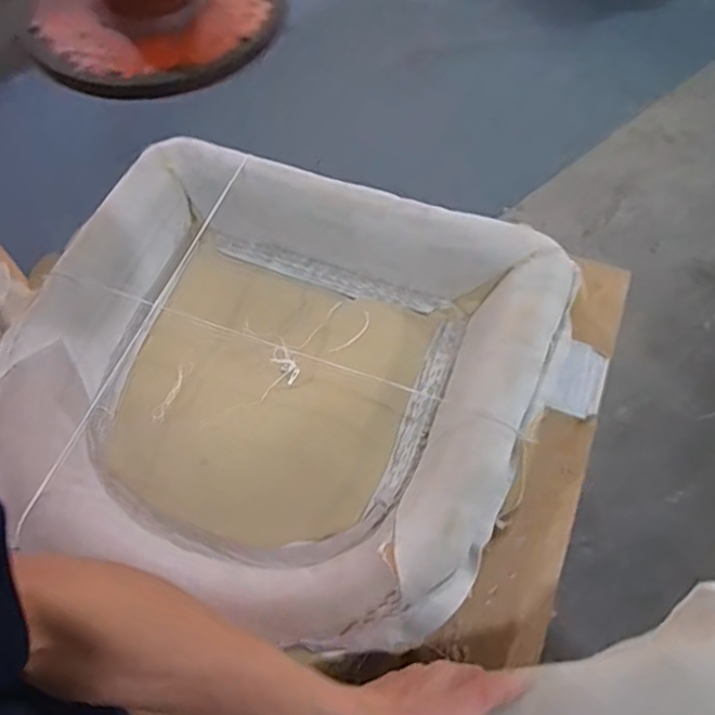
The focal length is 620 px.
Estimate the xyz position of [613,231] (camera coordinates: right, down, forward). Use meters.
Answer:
(0.850, -0.419, 2.270)

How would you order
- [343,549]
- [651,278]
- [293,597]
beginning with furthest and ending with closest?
[651,278], [343,549], [293,597]

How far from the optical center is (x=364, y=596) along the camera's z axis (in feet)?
1.80

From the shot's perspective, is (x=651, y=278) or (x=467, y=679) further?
(x=651, y=278)

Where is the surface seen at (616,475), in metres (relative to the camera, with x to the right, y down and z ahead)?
(0.740, 0.346, 1.899)

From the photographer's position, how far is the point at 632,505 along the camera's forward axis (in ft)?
6.06

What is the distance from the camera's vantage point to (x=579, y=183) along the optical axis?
2357 mm

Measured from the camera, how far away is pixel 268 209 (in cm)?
82.9

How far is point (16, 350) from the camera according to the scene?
25.79 inches

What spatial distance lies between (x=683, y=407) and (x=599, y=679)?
1713mm

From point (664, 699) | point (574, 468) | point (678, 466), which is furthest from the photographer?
point (678, 466)

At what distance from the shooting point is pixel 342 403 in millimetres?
723

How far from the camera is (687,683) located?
0.41 m

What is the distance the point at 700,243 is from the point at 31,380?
7.214ft

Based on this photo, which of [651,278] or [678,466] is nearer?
[678,466]

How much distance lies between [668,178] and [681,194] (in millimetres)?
75

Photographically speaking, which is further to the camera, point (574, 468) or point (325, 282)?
point (325, 282)

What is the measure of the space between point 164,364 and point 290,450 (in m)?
0.19

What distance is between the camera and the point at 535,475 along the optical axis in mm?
710

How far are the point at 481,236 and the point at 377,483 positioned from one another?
1.073 ft

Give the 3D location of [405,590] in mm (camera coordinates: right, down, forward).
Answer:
(42, 212, 560)

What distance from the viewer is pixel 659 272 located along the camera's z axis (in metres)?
2.18

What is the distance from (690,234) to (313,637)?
2132 mm
